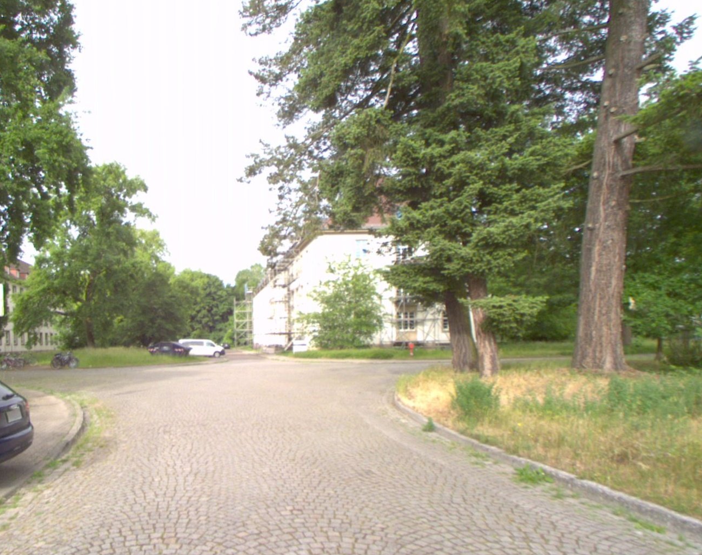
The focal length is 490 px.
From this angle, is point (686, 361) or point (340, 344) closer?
point (686, 361)

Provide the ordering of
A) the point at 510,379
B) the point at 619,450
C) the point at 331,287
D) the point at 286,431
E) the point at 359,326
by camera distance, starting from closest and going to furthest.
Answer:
the point at 619,450
the point at 286,431
the point at 510,379
the point at 359,326
the point at 331,287

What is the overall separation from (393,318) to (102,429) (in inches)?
1529

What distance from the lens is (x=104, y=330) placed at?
49.9 metres

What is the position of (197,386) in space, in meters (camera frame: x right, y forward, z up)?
(-5.62, 17.25, -3.93)

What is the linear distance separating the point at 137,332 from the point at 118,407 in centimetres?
5806

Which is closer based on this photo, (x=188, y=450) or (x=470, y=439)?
(x=188, y=450)

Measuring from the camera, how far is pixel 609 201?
14.3 metres

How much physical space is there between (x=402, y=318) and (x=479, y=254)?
37895 mm

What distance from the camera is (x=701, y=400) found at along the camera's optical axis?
9.22 m

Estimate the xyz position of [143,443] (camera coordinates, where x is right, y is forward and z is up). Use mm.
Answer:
(-3501, 7648, -2784)

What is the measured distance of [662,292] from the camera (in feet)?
46.4

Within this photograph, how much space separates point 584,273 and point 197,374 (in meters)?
16.1

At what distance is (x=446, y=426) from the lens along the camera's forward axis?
30.8ft

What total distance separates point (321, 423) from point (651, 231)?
43.9 feet

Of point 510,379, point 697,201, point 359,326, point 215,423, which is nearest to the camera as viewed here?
point 215,423

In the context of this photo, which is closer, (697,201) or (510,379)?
(510,379)

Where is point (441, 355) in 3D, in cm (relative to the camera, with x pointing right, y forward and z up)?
(596, 3787, -568)

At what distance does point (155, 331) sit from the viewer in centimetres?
6292

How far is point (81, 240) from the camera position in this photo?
48.0 meters

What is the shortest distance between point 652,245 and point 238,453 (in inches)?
619

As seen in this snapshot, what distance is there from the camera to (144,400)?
13056 millimetres

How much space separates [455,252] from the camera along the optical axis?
1362 cm
